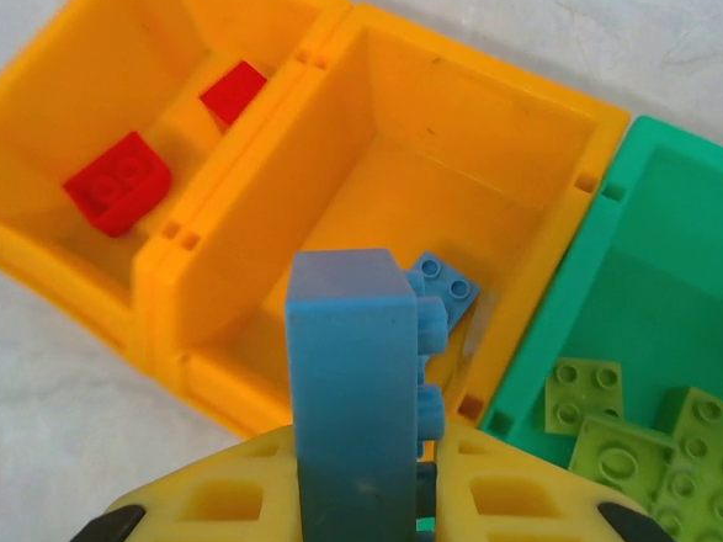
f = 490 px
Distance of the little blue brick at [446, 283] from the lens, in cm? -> The z-distance from the camera to the little blue brick at [446, 283] is 22.0 centimetres.
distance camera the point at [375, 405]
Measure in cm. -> The point at [375, 405] has a depth from the camera of 7.2 centimetres.
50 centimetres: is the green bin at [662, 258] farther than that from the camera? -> no
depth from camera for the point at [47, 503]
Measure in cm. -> The range from the camera to the point at [47, 503] is 22.8 centimetres.
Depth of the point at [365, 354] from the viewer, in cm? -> Relative to the camera, the point at [365, 354] sits at a depth of 7.0 centimetres.
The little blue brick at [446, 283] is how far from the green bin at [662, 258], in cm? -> A straight line from the green bin at [662, 258] to the little blue brick at [446, 283] would be 10.0 centimetres long.
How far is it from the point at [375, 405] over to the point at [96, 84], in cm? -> The straight-line distance between the point at [375, 405] and the point at [96, 84] is 24.4 centimetres.
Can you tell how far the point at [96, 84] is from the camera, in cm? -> From the lens, the point at [96, 84] is about 24.0 centimetres away.
